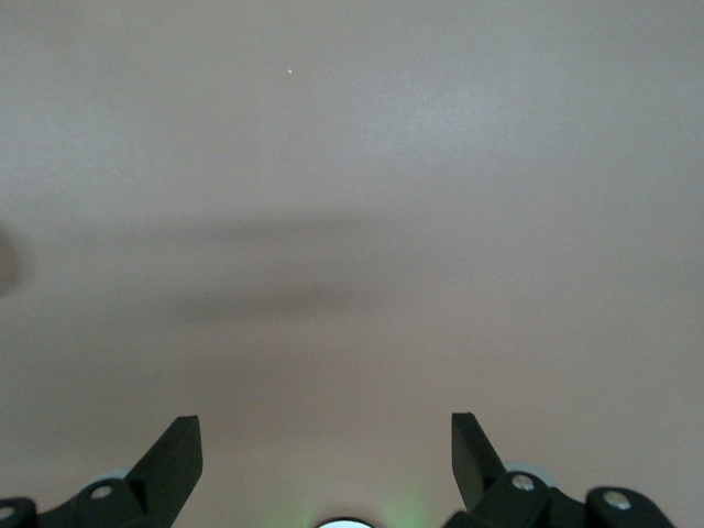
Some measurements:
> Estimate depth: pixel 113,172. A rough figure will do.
23 inches
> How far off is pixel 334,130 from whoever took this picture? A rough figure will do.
22 inches
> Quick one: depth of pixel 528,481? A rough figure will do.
4 inches
